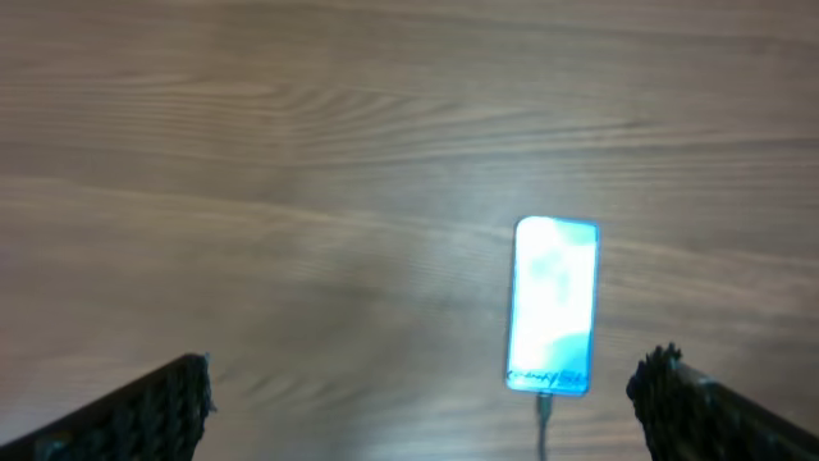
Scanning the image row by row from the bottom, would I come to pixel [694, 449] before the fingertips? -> Yes.
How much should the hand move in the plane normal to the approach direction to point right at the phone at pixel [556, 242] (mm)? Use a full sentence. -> Move 137 millimeters to the right and 111 millimeters down.
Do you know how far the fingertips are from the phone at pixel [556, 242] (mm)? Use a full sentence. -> The phone sits 329 millimeters from the gripper's fingertips.
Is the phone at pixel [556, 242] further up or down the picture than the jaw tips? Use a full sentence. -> In the picture, the phone at pixel [556, 242] appears further up.
